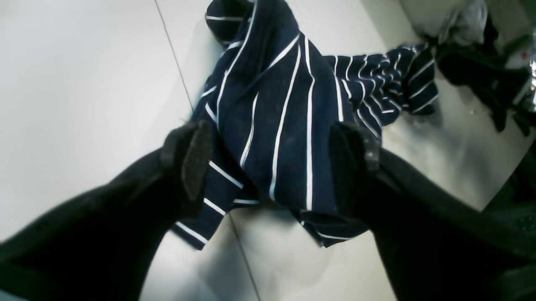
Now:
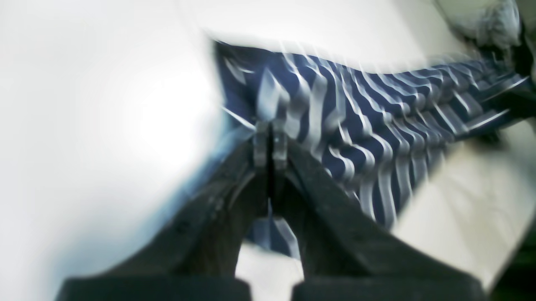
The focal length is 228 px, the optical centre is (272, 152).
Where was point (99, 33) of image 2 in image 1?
out of view
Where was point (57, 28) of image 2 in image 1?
out of view
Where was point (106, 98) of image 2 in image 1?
[47, 41]
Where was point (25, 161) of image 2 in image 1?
out of view
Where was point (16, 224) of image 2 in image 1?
out of view
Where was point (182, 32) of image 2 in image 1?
out of view
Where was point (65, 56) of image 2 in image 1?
out of view
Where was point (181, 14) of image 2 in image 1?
out of view
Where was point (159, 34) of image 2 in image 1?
out of view
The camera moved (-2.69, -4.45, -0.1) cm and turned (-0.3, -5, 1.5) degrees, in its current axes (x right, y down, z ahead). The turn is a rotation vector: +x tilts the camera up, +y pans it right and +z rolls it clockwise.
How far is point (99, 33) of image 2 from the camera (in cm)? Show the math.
Match in image 1: out of view, so can't triangulate
Estimated depth ~ 23.5 cm
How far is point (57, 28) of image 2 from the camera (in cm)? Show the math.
Match in image 1: out of view, so can't triangulate
Estimated depth ~ 22.2 cm
